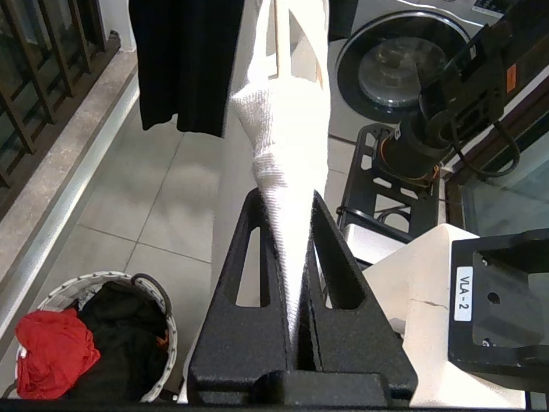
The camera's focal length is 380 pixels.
How far from the camera would you say the spot at column 343, row 108 is? -> 164 cm
nearer the camera? the spot at column 473, row 363 or the spot at column 422, row 224 -> The spot at column 473, row 363
Tell me the distance between the camera and the spot at column 116, row 199. -> 146 cm
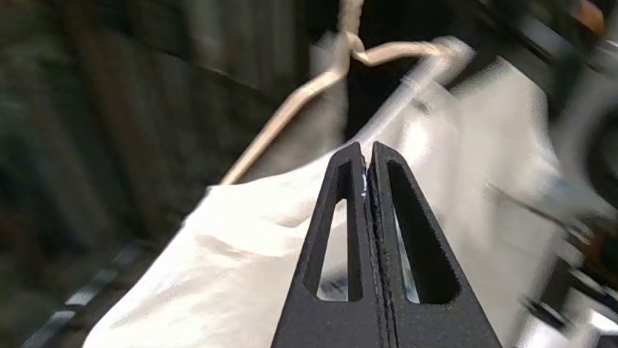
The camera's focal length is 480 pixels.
How far from the camera would you say the spot at column 52, row 147 is? -> 90 cm
nearer the camera? the spot at column 28, row 203 or the spot at column 19, row 58 -> The spot at column 19, row 58
Tell me the distance between the camera and the spot at column 195, row 78. -> 112 cm
